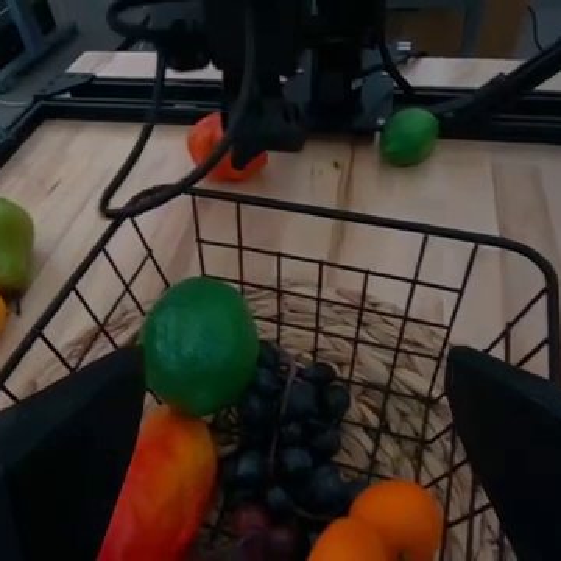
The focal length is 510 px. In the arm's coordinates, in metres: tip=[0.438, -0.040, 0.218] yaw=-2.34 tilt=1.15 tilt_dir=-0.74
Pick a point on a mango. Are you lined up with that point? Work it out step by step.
Mango: pixel (161, 483)
Going straight down, the gripper lands: below the image
Gap right in the image: about -0.064 m
Gap up in the image: about 0.038 m
Image right, in the arm's axes = (cos(yaw), sin(yaw)) = (cos(-2.34), sin(-2.34)) = (-0.696, -0.718)
Image up, in the arm's axes = (-sin(yaw), cos(yaw)) = (0.718, -0.696)
Move = gap right * image right + gap up * image up = -0.064 * (-0.696, -0.718) + 0.038 * (0.718, -0.696) = (0.072, 0.020) m
Goal = tip + move = (0.438, -0.040) + (0.072, 0.020) = (0.510, -0.020) m
Distance to move = sqrt(0.072^2 + 0.020^2) = 0.075 m
Lined up (within 0.02 m)? 0.075 >= 0.02, so no
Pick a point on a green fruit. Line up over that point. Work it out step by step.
Green fruit: pixel (198, 343)
Going straight down, the gripper lands: below the image
Gap right in the image: about -0.049 m
Gap up in the image: about 0.104 m
Image right, in the arm's axes = (cos(yaw), sin(yaw)) = (cos(-2.34), sin(-2.34)) = (-0.696, -0.718)
Image up, in the arm's axes = (-sin(yaw), cos(yaw)) = (0.718, -0.696)
Move = gap right * image right + gap up * image up = -0.049 * (-0.696, -0.718) + 0.104 * (0.718, -0.696) = (0.109, -0.037) m
Goal = tip + move = (0.438, -0.040) + (0.109, -0.037) = (0.547, -0.077) m
Distance to move = sqrt(0.109^2 + (-0.037)^2) = 0.115 m
Lined up already (within 0.02 m)? 0.115 >= 0.02, so no
